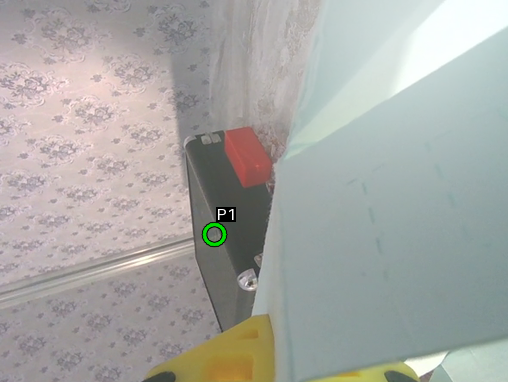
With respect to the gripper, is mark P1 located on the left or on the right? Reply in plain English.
Left!

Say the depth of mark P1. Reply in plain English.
I'd estimate 358 millimeters.

